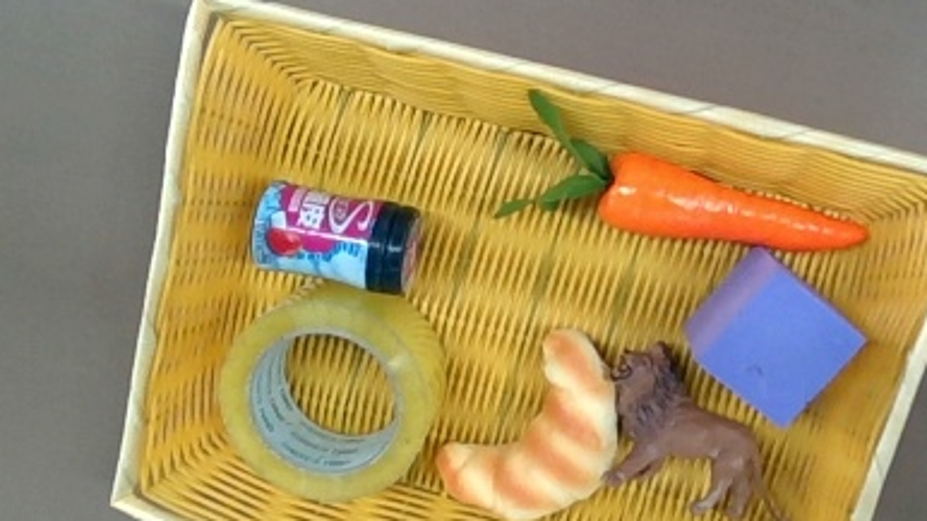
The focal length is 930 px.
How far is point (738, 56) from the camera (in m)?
0.495
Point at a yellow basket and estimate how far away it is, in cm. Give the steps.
Position in the image: (303, 97)
Edges: (152, 265), (896, 440)
Apparent size = √((896 − 152)² + (440 − 265)²) = 764 px
Real size ≈ 38.1 cm
Depth = focal length × real size / apparent size = 930 × 38.1 / 764 = 46.4 cm
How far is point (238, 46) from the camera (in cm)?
46.3
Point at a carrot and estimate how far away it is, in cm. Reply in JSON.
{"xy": [656, 198], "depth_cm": 47.3}
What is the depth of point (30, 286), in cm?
53.6
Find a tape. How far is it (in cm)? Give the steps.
Position in the image: (303, 457)
Edges: (221, 370), (435, 415)
Apparent size = √((435 − 221)² + (415 − 370)²) = 219 px
Real size ≈ 11.4 cm
Depth = focal length × real size / apparent size = 930 × 11.4 / 219 = 48.4 cm
